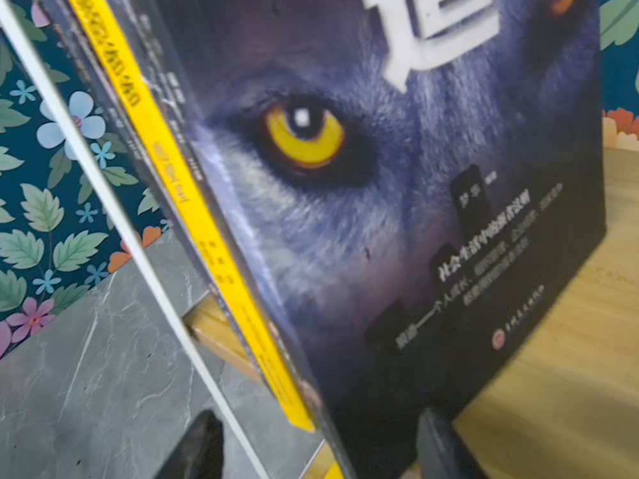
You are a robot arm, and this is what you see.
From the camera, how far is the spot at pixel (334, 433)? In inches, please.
5.0 inches
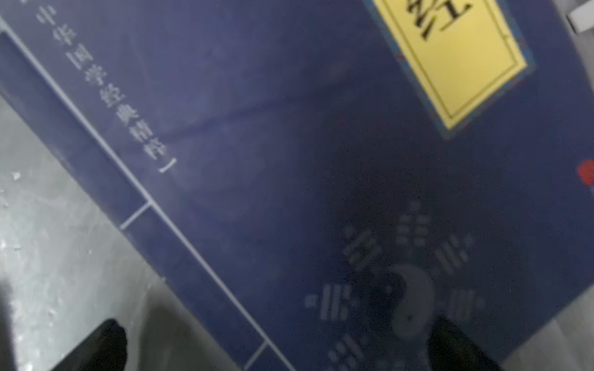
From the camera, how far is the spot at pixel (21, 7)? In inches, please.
2.9 inches
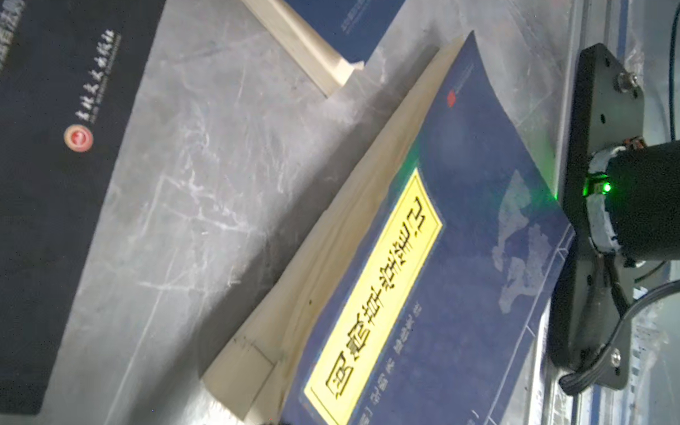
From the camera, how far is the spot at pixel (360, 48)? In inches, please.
5.6 inches
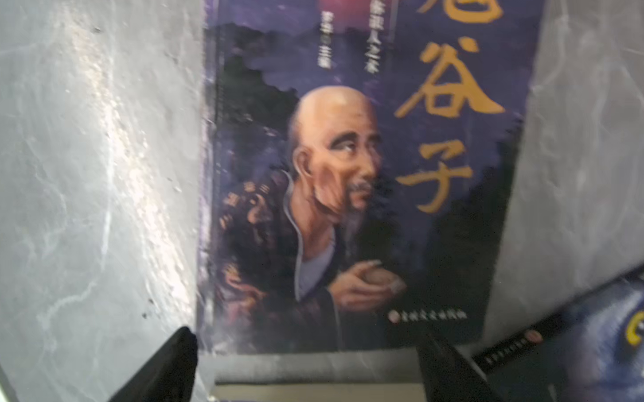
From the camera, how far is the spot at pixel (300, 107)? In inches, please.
5.1 inches
